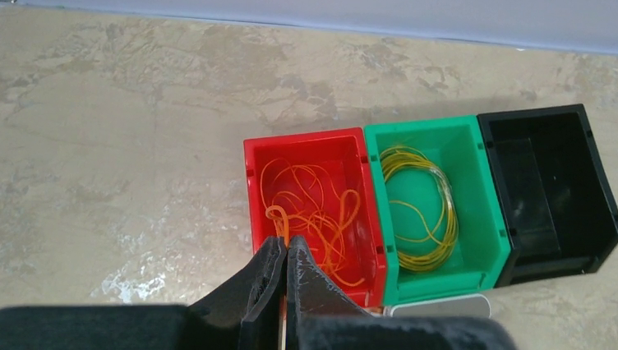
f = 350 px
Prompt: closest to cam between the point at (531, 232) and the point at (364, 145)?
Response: the point at (364, 145)

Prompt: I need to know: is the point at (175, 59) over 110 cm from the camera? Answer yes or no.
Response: no

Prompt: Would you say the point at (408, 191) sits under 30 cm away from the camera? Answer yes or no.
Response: no

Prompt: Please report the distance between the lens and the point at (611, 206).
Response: 35.2 cm

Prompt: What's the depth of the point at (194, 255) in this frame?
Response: 39.3 cm

